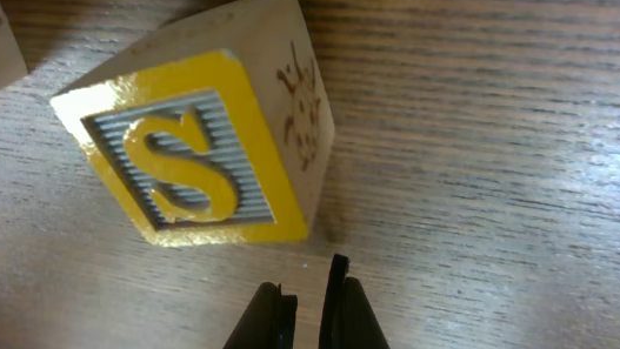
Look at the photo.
Prompt: Depth of the point at (106, 314) from the viewer?
Response: around 15.4 cm

Prompt: Depth of the point at (7, 230) from the viewer?
Response: around 13.0 cm

Prompt: Depth of the point at (74, 45) from the viewer?
Response: around 7.9 cm

Prompt: Depth of the point at (562, 54) from the viewer?
Response: around 6.6 cm

Prompt: Depth of the point at (230, 287) from the viewer?
Response: around 12.5 cm

Prompt: Depth of the point at (447, 326) from the viewer?
Response: around 11.7 cm

